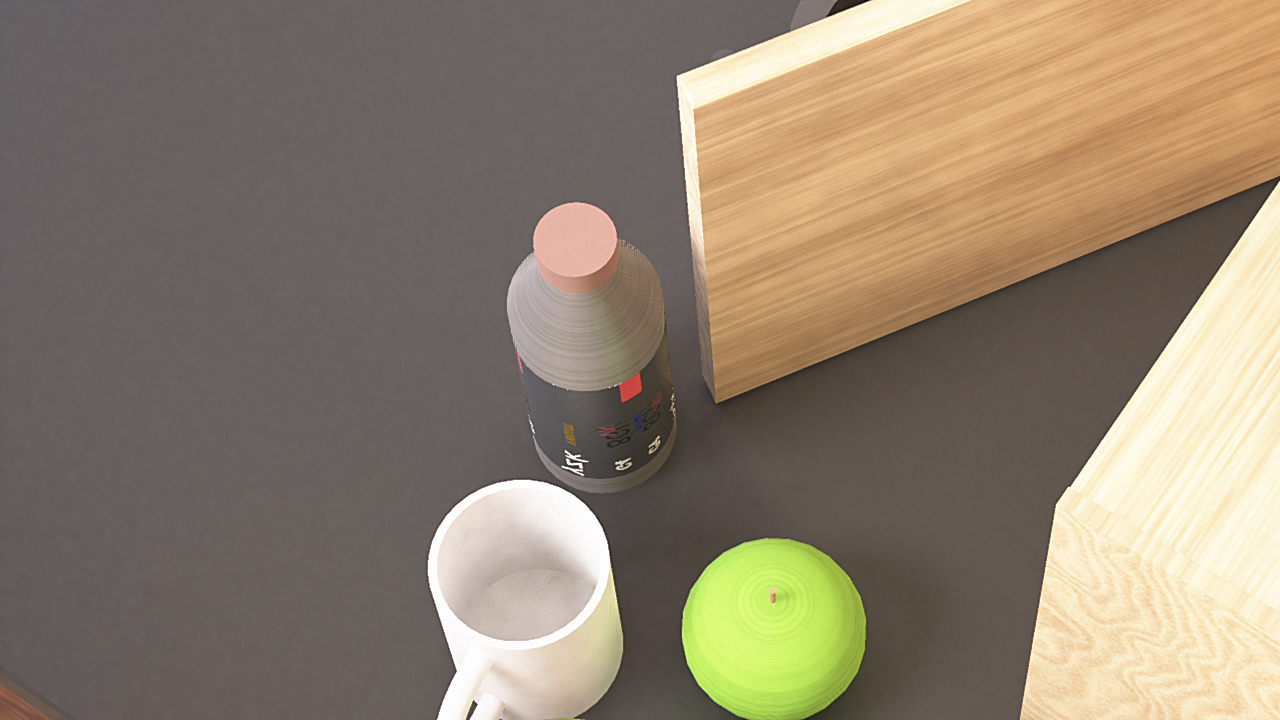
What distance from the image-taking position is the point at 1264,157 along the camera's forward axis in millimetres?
1282

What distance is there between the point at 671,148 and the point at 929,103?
0.225 m

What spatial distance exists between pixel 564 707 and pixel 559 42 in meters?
0.306

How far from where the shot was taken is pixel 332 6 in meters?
1.368

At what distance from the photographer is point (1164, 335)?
1.280 metres

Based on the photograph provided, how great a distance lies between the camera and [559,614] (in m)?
1.238

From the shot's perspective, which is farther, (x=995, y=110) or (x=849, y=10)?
(x=995, y=110)

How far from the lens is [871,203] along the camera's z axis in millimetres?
1174

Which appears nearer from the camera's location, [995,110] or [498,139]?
[995,110]

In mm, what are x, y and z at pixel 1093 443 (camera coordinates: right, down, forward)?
(182, 33, 1261)

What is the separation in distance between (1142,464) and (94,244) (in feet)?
1.695

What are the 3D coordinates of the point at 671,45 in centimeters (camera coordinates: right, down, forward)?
(1.4, -13.5, 135.1)

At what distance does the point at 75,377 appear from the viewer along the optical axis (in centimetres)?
129.8

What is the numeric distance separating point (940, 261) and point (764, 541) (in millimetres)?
138

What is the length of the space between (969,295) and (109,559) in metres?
0.364

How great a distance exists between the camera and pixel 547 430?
122.5cm

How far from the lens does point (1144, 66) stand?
3.828 feet

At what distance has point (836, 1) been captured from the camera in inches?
51.17

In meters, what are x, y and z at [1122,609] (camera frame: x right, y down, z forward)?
(0.157, 0.081, 1.026)

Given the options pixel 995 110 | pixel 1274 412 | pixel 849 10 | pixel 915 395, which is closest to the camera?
pixel 1274 412

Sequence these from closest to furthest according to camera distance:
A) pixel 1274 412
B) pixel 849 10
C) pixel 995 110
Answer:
pixel 1274 412 → pixel 849 10 → pixel 995 110

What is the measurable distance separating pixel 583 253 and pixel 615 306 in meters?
0.031

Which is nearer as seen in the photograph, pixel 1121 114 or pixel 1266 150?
pixel 1121 114
